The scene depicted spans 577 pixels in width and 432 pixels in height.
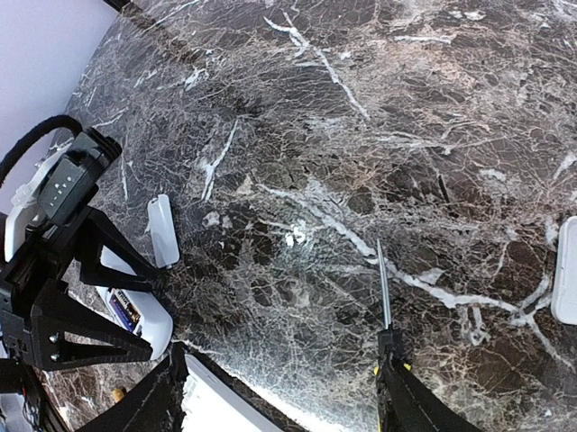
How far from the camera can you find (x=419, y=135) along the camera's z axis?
17.0 cm

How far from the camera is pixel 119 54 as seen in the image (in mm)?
414

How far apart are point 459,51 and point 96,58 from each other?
604 millimetres

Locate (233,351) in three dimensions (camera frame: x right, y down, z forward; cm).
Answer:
(-3.1, 9.1, 19.3)

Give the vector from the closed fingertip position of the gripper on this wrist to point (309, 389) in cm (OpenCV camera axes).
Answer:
(1.7, 5.1, 7.0)

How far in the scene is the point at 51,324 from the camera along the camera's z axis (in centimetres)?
12.7

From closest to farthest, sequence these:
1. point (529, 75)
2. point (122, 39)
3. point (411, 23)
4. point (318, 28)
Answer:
point (529, 75) → point (411, 23) → point (318, 28) → point (122, 39)

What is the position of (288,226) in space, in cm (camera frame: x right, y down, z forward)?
(0.5, 0.6, 19.7)

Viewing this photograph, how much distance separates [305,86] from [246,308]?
0.16 m

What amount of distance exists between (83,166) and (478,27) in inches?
10.49

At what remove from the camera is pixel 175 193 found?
10.00 inches

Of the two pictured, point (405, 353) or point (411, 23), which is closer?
point (405, 353)

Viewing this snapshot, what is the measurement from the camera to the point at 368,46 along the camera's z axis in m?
0.20

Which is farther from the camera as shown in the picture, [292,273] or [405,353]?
[292,273]

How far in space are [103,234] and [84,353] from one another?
0.09 m

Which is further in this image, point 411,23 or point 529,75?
point 411,23

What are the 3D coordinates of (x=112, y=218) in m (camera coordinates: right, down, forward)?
(-0.178, 0.002, 0.295)

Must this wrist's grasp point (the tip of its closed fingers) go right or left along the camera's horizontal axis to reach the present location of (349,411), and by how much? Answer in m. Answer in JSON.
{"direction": "right", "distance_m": 0.039}

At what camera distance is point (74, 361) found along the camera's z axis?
15.0 cm

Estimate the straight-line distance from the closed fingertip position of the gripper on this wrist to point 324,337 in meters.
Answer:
0.08

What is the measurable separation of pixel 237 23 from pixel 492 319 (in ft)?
1.10

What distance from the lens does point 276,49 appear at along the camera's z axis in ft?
0.80

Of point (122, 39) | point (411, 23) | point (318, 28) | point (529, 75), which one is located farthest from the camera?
point (122, 39)

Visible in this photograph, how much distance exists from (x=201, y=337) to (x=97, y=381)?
0.553ft

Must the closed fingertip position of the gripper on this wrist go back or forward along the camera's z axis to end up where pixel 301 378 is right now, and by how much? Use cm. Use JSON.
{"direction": "forward", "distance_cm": 7.4}

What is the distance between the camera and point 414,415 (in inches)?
2.44

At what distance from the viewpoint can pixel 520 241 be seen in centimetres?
13.0
